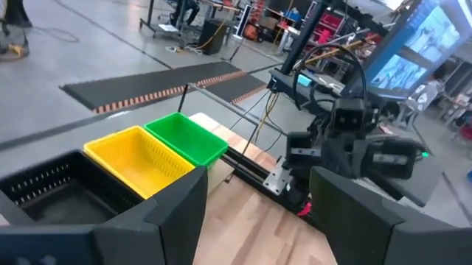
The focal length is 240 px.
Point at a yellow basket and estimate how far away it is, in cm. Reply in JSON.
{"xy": [128, 152], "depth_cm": 47.8}
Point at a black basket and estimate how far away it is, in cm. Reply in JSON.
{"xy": [64, 191], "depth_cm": 37.8}
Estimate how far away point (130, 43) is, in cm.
369.4
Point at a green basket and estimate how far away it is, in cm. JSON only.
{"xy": [189, 139], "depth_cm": 58.5}
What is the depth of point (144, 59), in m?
3.349
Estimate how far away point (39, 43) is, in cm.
268.9
